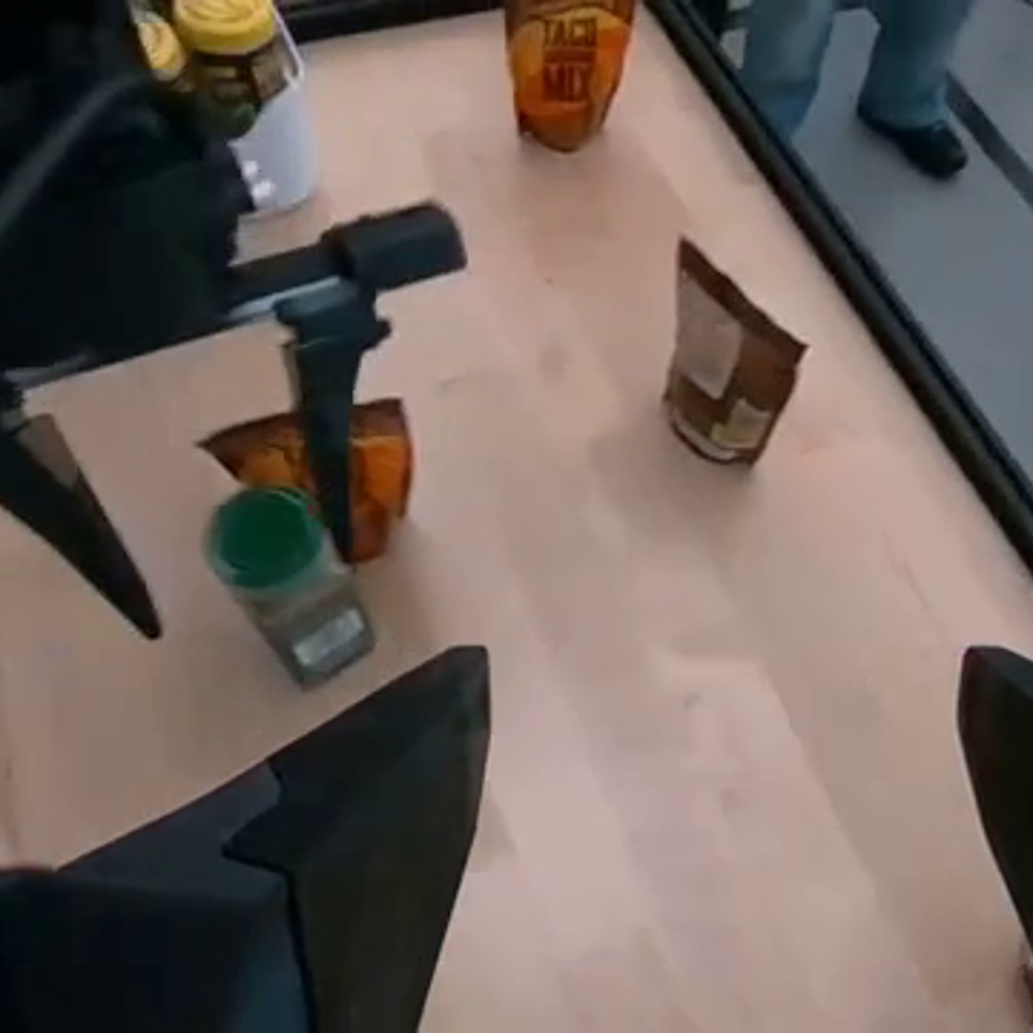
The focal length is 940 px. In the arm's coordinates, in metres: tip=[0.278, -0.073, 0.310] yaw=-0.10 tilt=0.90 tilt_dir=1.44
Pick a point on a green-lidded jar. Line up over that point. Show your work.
Green-lidded jar: at (285, 583)
Spot straight below the gripper: (619, 960)
Gap right in the image ≈ -0.128 m
Gap up in the image ≈ 0.114 m
Image right, in the arm's axes = (cos(yaw), sin(yaw)) = (cos(-0.10), sin(-0.10)) = (0.995, -0.100)
Image up, in the arm's axes = (-sin(yaw), cos(yaw)) = (0.100, 0.995)
Move = gap right × image right + gap up × image up = -0.128 × (0.995, -0.100) + 0.114 × (0.100, 0.995) = (-0.116, 0.126) m
New position = tip + move = (0.278, -0.073) + (-0.116, 0.126) = (0.162, 0.053) m
Distance to move = √((-0.116)² + 0.126²) = 0.171 m
Lined up already (within 0.02 m)? 0.171 ≥ 0.02, so no
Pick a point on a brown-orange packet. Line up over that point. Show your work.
Brown-orange packet: at (374, 477)
Spot straight below the gripper: (619, 960)
Gap right in the image ≈ -0.116 m
Gap up in the image ≈ 0.192 m
Image right, in the arm's axes = (cos(yaw), sin(yaw)) = (cos(-0.10), sin(-0.10)) = (0.995, -0.100)
Image up, in the arm's axes = (-sin(yaw), cos(yaw)) = (0.100, 0.995)
Move = gap right × image right + gap up × image up = -0.116 × (0.995, -0.100) + 0.192 × (0.100, 0.995) = (-0.096, 0.203) m
New position = tip + move = (0.278, -0.073) + (-0.096, 0.203) = (0.182, 0.130) m
Distance to move = √((-0.096)² + 0.203²) = 0.225 m
Lined up already (within 0.02 m)? 0.225 ≥ 0.02, so no
